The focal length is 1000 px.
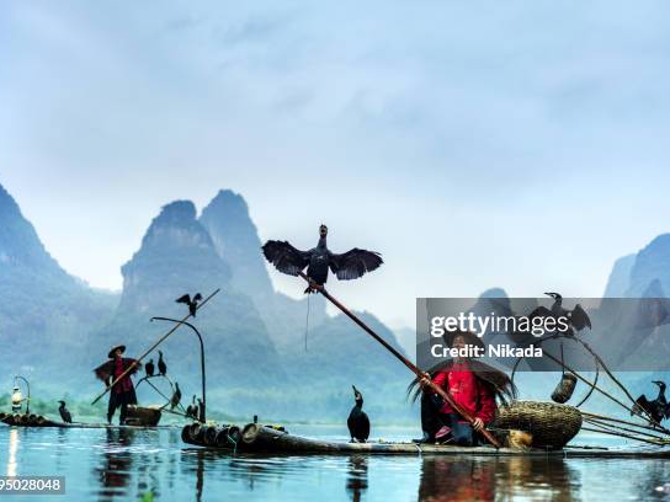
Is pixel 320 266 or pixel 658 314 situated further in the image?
pixel 658 314

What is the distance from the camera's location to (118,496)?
8157 millimetres

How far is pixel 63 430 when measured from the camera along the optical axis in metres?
25.7

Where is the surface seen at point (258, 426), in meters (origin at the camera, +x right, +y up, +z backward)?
(-1.11, -2.53, -14.48)

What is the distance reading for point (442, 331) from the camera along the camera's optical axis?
16712 mm

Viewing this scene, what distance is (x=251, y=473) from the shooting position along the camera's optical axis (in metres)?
10.9

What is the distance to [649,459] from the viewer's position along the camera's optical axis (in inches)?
662

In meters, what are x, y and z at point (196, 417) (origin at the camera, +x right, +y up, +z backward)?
(-3.46, -4.17, -25.14)

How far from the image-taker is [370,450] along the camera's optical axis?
1502 cm

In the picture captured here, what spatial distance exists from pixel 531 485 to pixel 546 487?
0.23 metres

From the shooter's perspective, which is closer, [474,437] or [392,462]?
[392,462]

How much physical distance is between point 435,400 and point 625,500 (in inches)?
278

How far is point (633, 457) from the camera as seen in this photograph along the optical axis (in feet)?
55.2

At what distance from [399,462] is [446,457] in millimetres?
1332

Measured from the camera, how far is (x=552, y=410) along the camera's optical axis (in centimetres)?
1662

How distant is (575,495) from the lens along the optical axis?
9330mm

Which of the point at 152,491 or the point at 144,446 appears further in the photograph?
the point at 144,446

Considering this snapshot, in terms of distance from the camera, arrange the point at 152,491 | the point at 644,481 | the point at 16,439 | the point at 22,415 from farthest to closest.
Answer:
1. the point at 22,415
2. the point at 16,439
3. the point at 644,481
4. the point at 152,491

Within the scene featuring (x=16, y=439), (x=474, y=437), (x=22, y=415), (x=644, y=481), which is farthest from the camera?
(x=22, y=415)

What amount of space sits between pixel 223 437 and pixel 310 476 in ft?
14.9

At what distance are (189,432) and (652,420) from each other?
1039cm

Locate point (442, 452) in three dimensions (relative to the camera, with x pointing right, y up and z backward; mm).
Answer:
(1591, -2973, -14792)

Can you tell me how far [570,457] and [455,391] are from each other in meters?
2.12
